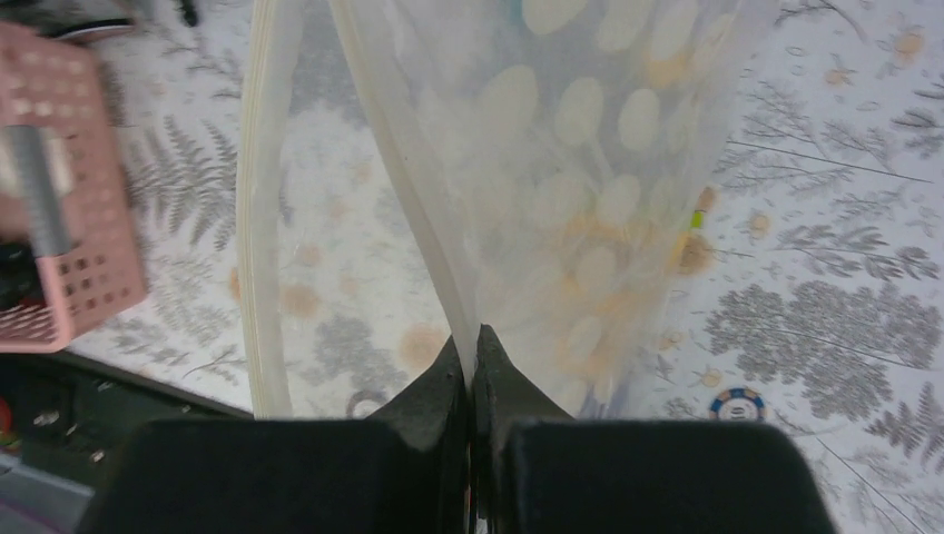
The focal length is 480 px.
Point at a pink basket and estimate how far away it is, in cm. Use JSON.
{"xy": [50, 89], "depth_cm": 31.6}
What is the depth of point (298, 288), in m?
0.378
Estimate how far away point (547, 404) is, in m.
0.081
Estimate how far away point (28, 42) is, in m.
0.300
